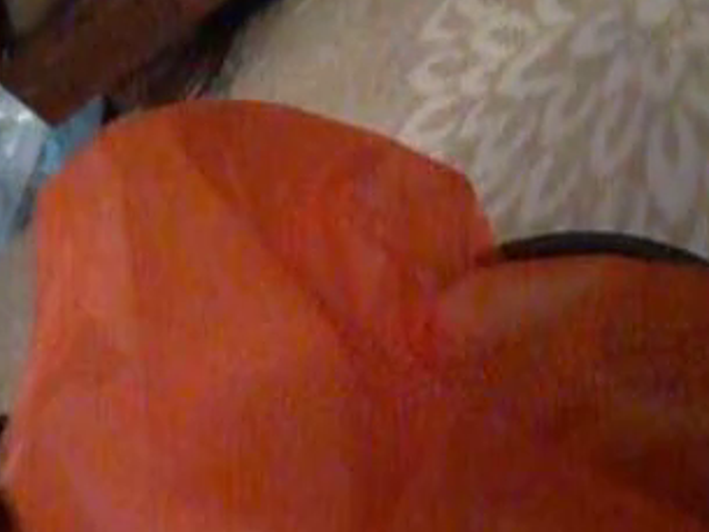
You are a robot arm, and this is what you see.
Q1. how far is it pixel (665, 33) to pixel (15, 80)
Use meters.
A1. 0.693 m

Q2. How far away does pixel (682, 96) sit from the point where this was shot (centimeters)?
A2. 52.3 cm

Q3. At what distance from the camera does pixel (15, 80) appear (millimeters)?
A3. 892 mm

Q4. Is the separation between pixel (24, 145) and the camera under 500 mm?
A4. no

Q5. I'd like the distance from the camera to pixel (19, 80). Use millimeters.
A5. 892 mm

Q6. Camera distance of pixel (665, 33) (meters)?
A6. 0.551 m

